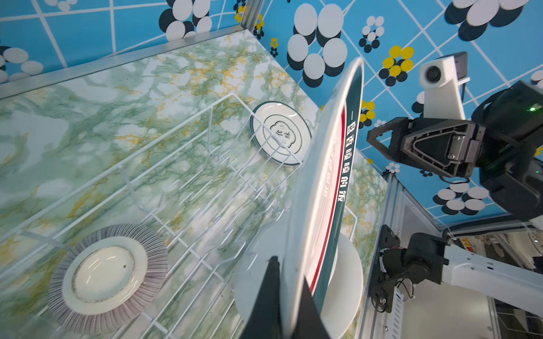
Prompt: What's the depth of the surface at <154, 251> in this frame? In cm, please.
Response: 24cm

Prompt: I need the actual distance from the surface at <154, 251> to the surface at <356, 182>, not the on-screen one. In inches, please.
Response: 21in

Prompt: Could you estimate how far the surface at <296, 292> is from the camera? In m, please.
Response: 0.07m

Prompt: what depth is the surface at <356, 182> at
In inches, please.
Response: 24in

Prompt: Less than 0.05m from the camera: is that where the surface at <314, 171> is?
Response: no

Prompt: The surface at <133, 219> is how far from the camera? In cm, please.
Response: 29cm

